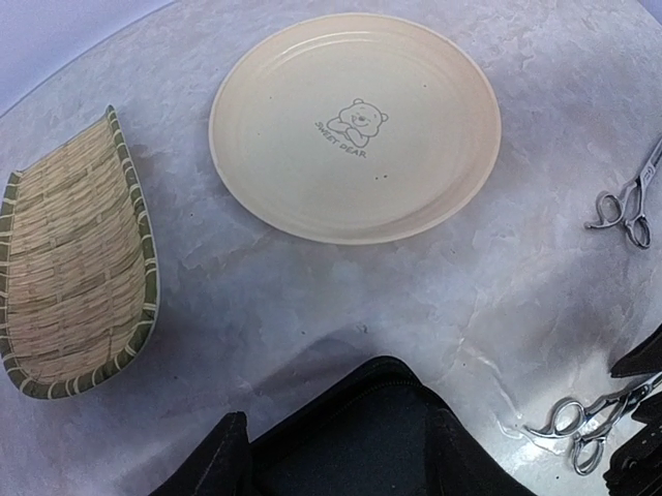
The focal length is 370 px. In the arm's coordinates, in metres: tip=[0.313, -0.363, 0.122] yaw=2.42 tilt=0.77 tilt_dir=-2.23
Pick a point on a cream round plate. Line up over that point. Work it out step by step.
Cream round plate: at (355, 124)
Where the gripper would land: (345, 401)
Error right in the picture ≈ 0.011 m
Error up in the picture ≈ 0.180 m
Picture right, in the arm's axes = (cos(yaw), sin(yaw)) = (cos(2.42), sin(2.42)) = (-0.751, 0.661)
Picture up, in the arm's axes = (-sin(yaw), cos(yaw)) = (-0.661, -0.751)
Move = error right × picture right + error up × picture up = 0.011 × (-0.751, 0.661) + 0.180 × (-0.661, -0.751) = (-0.127, -0.128) m
Target = tip + move = (0.313, -0.363) + (-0.127, -0.128) = (0.186, -0.491) m
Length of the move = √((-0.127)² + (-0.128)²) = 0.180 m
Lined up before the move (within 0.02 m)? 0.180 ≥ 0.02, so no
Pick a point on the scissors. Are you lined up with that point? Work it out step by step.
Scissors: at (635, 224)
Where the gripper would land: (345, 401)
Error right in the picture ≈ 0.230 m
Error up in the picture ≈ 0.099 m
Picture right, in the arm's axes = (cos(yaw), sin(yaw)) = (cos(2.42), sin(2.42)) = (-0.751, 0.661)
Picture up, in the arm's axes = (-sin(yaw), cos(yaw)) = (-0.661, -0.751)
Move = error right × picture right + error up × picture up = 0.230 × (-0.751, 0.661) + 0.099 × (-0.661, -0.751) = (-0.238, 0.078) m
Target = tip + move = (0.313, -0.363) + (-0.238, 0.078) = (0.075, -0.285) m
Length of the move = √((-0.238)² + 0.078²) = 0.250 m
Lined up (within 0.02 m)? 0.250 ≥ 0.02, so no
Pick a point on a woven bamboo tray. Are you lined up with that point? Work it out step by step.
Woven bamboo tray: at (79, 274)
Where the gripper would land: (345, 401)
Error right in the picture ≈ -0.201 m
Error up in the picture ≈ 0.076 m
Picture right, in the arm's axes = (cos(yaw), sin(yaw)) = (cos(2.42), sin(2.42)) = (-0.751, 0.661)
Picture up, in the arm's axes = (-sin(yaw), cos(yaw)) = (-0.661, -0.751)
Move = error right × picture right + error up × picture up = -0.201 × (-0.751, 0.661) + 0.076 × (-0.661, -0.751) = (0.101, -0.190) m
Target = tip + move = (0.313, -0.363) + (0.101, -0.190) = (0.414, -0.553) m
Length of the move = √(0.101² + (-0.190)²) = 0.215 m
Lined up (within 0.02 m)? 0.215 ≥ 0.02, so no
